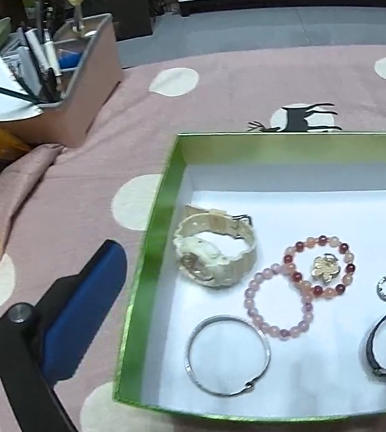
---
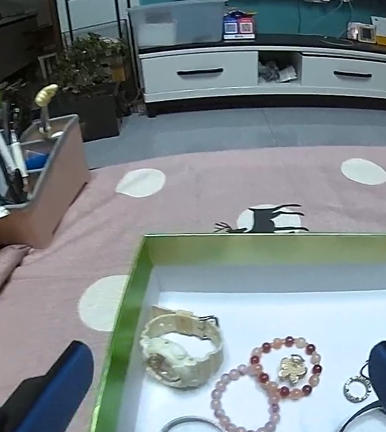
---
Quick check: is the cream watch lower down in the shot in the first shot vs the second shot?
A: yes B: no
B: no
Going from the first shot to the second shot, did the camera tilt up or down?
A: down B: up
B: up
